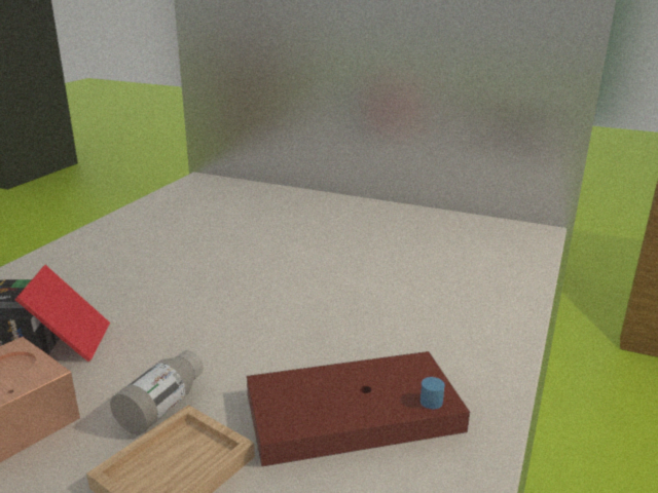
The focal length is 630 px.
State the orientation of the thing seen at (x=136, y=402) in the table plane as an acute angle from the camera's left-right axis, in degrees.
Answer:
63 deg.
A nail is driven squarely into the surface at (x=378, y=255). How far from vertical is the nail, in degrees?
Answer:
0 deg.
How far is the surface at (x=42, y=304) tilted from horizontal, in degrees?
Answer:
52 deg.
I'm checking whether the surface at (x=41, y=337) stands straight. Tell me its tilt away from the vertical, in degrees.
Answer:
0 deg.
